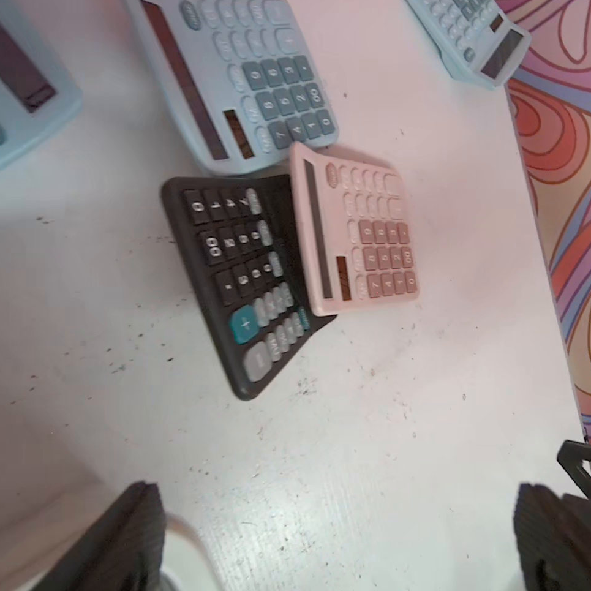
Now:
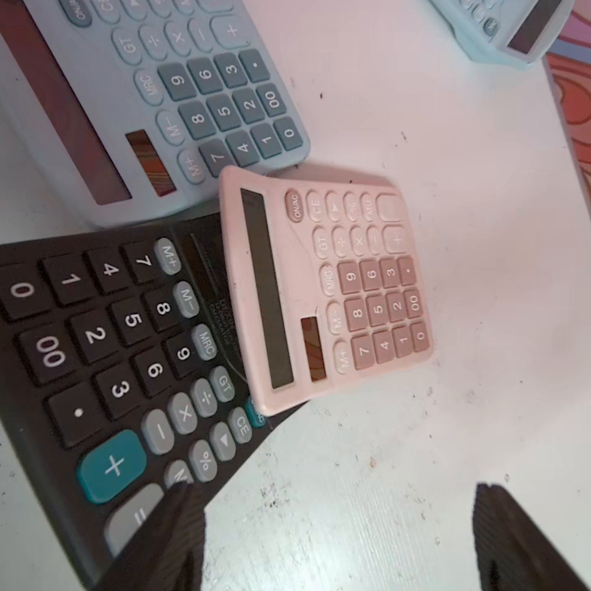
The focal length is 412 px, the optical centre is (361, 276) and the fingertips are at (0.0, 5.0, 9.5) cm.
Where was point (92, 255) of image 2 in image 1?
[221, 192]
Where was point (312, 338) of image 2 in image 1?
[343, 271]
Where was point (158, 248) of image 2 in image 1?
[248, 195]
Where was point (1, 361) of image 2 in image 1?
[192, 247]
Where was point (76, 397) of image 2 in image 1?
[226, 277]
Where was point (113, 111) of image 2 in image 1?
[216, 93]
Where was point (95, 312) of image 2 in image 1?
[227, 229]
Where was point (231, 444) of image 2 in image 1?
[293, 334]
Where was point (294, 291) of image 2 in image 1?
[332, 236]
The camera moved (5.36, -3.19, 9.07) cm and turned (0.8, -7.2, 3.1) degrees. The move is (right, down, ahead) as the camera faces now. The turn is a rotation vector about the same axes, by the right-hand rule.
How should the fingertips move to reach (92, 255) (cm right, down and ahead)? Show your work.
Same point in image 1: (221, 192)
Lens distortion: small
Without the rotation = (221, 192) rotated by (-0.8, 7.2, -3.1) degrees = (273, 207)
Disparity in x = 273 - 92 = 181 px
Pixels from centre = 273 - 361 = -88 px
Depth = (focal length * move right - pixels from centre * move ahead) / disparity = (412 * 5.36 - (-88) * 9.07) / 181 = (2208.32 - (-798.16)) / 181 = 3006.48 / 181 = 16.6 cm
Right of the camera = (x - centre x) * depth / focal length = (92 - 361) * 16.6 / 412 = -10.8 cm
Down from the camera = (y - centre y) * depth / focal length = (255 - 276) * 16.6 / 412 = -0.8 cm
From the fingertips = (right, down, depth) - fingertips = (-10.8, -0.8, 16.6) - (0.0, 5.0, 9.5) = (-10.8, -5.8, 7.1) cm
Between the fingers? no
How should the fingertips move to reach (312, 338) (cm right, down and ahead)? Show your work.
Same point in image 1: (343, 271)
Lens distortion: small
Without the rotation = (343, 271) rotated by (-0.8, 7.2, -3.1) degrees = (395, 276)
Disparity in x = 395 - 312 = 83 px
Pixels from centre = 395 - 361 = 34 px
Depth = (focal length * move right - pixels from centre * move ahead) / disparity = (412 * 5.36 - 34 * 9.07) / 83 = (2208.32 - 308.38) / 83 = 1899.94 / 83 = 22.9 cm
Right of the camera ~ -2.7 cm
Down from the camera ~ 3.2 cm
From the fingertips = (right, down, depth) - fingertips = (-2.7, 3.2, 22.9) - (0.0, 5.0, 9.5) = (-2.7, -1.8, 13.4) cm
Between the fingers? no
